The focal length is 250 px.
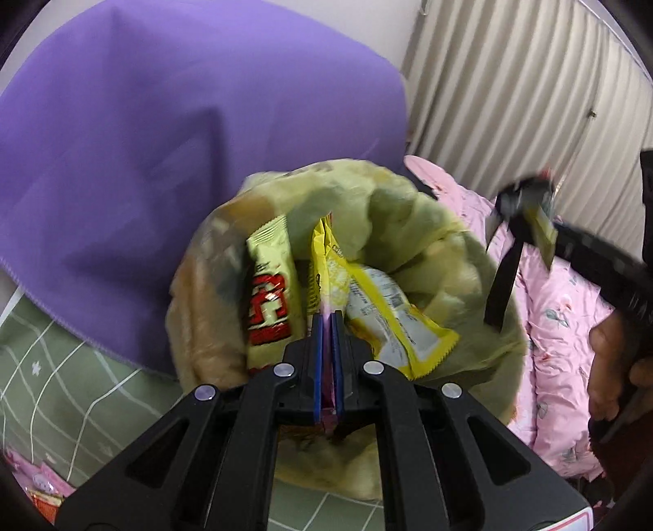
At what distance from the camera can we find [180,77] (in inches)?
4.35

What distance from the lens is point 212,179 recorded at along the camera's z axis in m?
0.163

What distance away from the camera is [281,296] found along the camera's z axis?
119 millimetres

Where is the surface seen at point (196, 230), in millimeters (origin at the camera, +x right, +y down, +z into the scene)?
(-96, -24, 172)

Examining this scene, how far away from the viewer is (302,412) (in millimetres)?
63

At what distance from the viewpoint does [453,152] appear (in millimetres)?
1258

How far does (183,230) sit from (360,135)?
35.6cm

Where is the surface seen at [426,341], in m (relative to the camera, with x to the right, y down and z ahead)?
(0.066, 0.050, 0.145)

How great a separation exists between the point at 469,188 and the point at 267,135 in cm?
155.7

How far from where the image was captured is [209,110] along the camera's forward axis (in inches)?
5.28

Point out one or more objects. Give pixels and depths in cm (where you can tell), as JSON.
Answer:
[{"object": "yellow-lined trash bag", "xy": [412, 228]}, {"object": "purple cushion", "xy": [163, 135], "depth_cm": 12.5}, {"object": "green checked sheet", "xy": [61, 367]}]

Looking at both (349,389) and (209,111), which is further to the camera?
(209,111)

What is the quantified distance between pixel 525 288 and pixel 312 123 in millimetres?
947

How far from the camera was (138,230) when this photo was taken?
0.138 m

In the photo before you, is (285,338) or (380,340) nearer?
(285,338)

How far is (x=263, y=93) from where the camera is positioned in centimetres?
15.6

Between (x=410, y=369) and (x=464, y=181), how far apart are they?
5.149 feet

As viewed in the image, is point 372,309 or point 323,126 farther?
point 323,126
